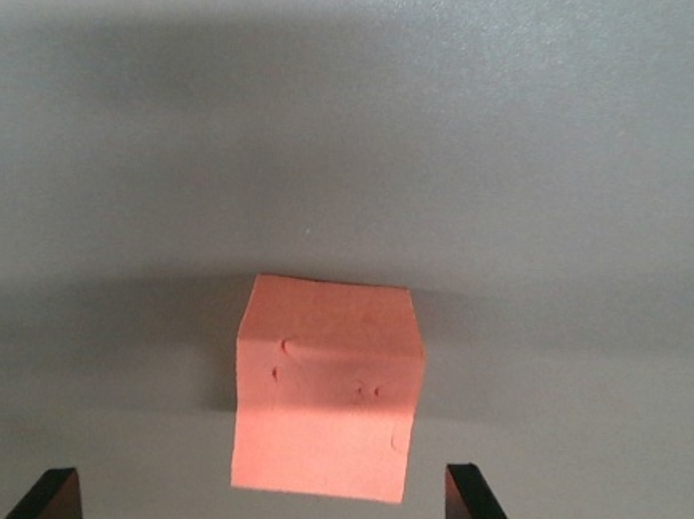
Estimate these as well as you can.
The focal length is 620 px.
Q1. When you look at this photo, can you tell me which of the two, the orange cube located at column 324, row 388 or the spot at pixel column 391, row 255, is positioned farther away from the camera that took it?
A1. spot at pixel column 391, row 255

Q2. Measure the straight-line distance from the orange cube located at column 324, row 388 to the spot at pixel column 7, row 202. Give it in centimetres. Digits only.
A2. 15.7

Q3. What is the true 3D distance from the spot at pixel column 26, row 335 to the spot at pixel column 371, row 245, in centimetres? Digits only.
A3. 16.2

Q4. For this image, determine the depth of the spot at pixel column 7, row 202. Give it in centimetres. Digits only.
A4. 25.3

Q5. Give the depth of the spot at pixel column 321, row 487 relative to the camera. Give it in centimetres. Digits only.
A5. 22.8

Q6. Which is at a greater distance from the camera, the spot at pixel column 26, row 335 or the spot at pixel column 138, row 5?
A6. spot at pixel column 26, row 335

